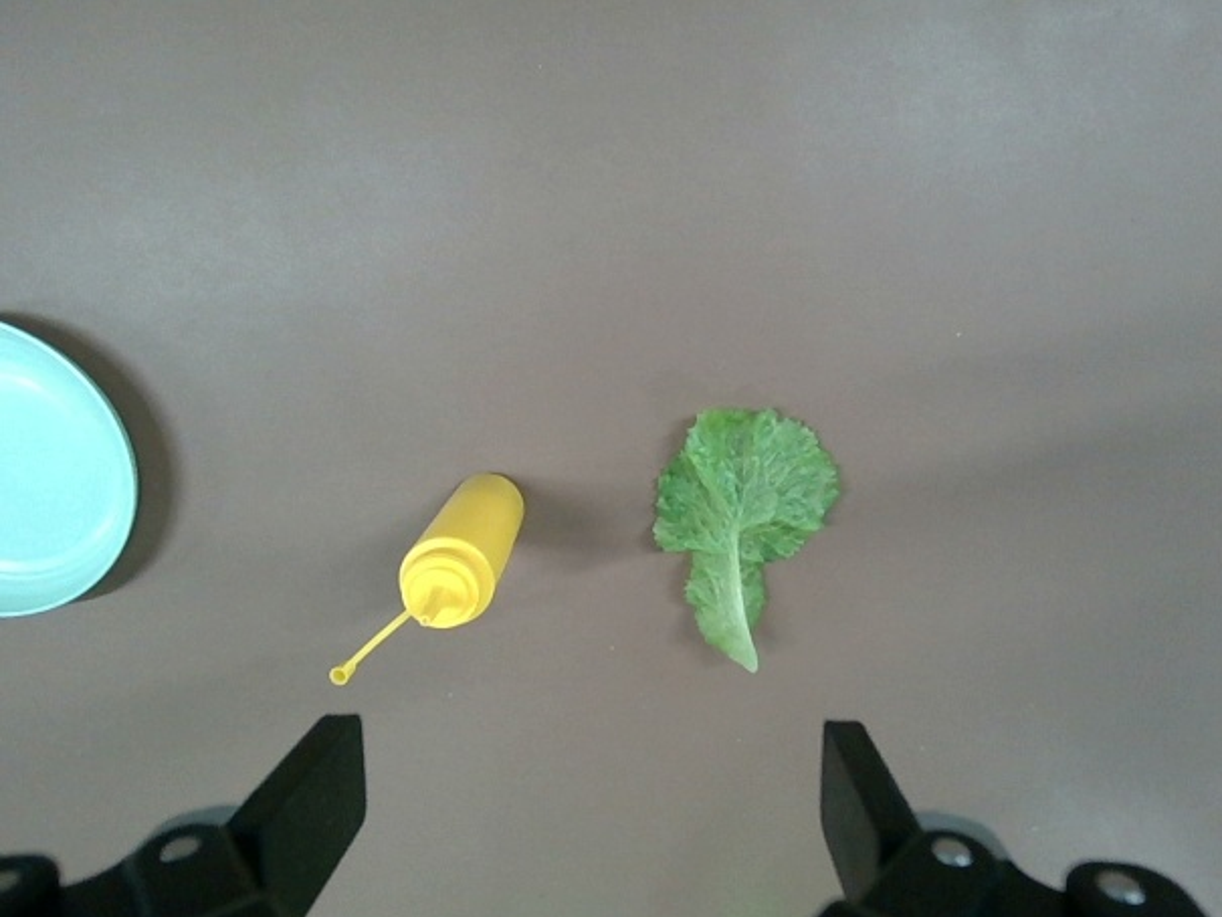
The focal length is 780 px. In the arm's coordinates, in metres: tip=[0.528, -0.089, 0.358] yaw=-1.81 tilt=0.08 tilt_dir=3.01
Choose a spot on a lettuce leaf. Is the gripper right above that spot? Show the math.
Lettuce leaf: pixel (740, 514)
Spot straight below the gripper: (624, 435)
Offset right in the picture ≈ 0.075 m
Offset up in the picture ≈ -0.050 m
Picture right, in the arm's axes = (cos(yaw), sin(yaw)) = (cos(-1.81), sin(-1.81)) = (-0.237, -0.972)
Picture up, in the arm's axes = (-sin(yaw), cos(yaw)) = (0.972, -0.237)
Move = offset right * picture right + offset up * picture up = 0.075 * (-0.237, -0.972) + (-0.050) * (0.972, -0.237) = (-0.066, -0.061) m
Goal = tip + move = (0.528, -0.089) + (-0.066, -0.061) = (0.462, -0.150) m
Length of the move = sqrt((-0.066)^2 + (-0.061)^2) = 0.090 m
Lined up (within 0.02 m)? 0.090 >= 0.02, so no
